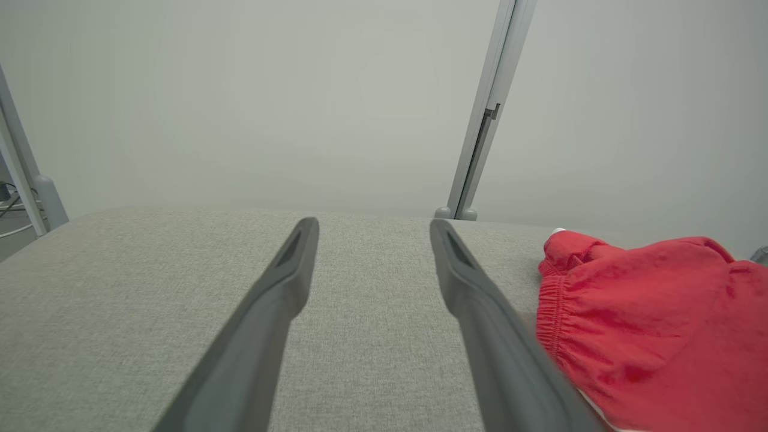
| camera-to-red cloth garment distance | 20.0 cm. |
